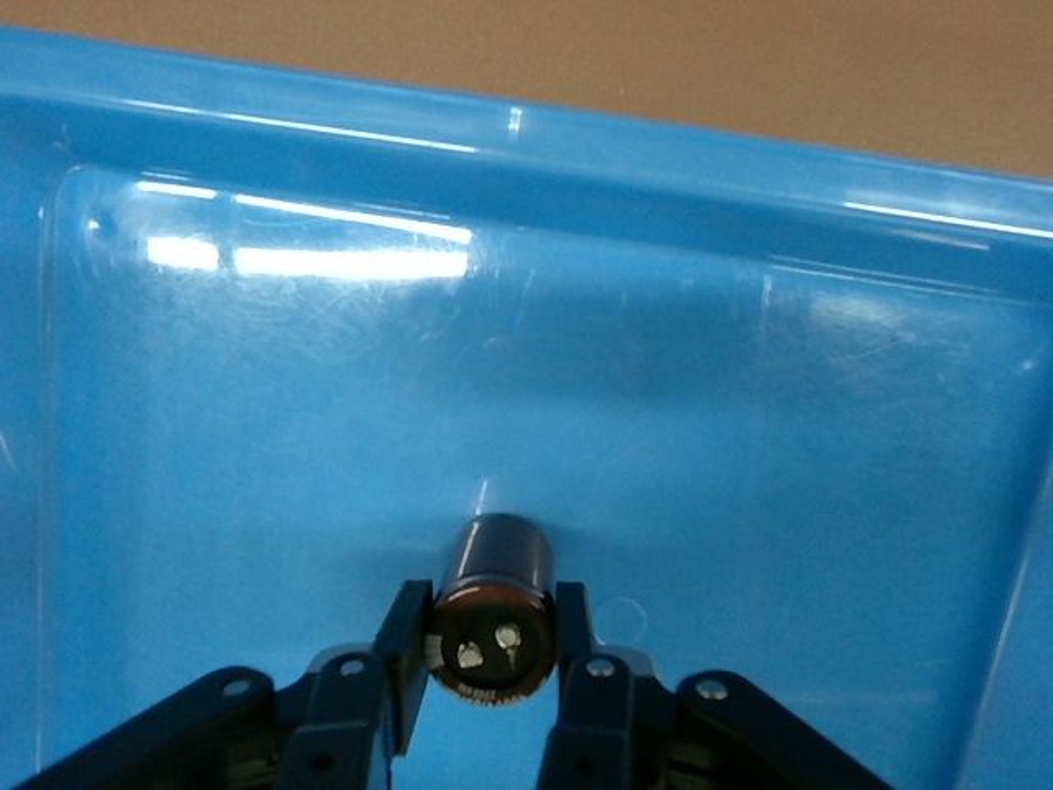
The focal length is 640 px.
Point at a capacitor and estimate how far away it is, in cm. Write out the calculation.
Pixel: (489, 609)
Edges: (433, 609), (555, 609)
Apparent span = 555 - 433 = 122 px
Actual span ≈ 2.7 cm
Distance = focal length * actual span / apparent span = 640 * 2.7 / 122 = 14.2 cm
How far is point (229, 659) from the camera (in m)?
0.193
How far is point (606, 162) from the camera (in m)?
0.140
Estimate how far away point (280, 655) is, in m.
0.193
